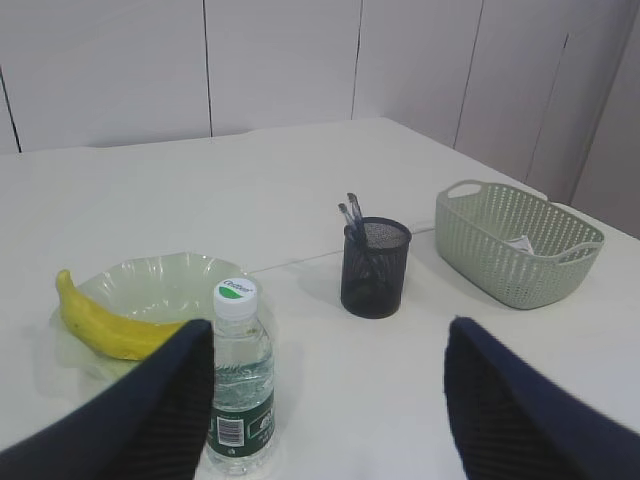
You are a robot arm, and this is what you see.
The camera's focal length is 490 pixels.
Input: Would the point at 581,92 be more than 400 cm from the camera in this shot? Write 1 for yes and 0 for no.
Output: 0
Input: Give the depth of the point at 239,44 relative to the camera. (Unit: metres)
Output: 1.140 m.
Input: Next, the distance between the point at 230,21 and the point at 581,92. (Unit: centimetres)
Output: 136.3 cm.
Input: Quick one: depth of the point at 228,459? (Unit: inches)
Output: 16.2 in.
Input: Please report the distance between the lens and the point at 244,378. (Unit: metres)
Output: 0.379 m.
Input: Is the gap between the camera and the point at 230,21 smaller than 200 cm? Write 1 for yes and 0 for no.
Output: 1
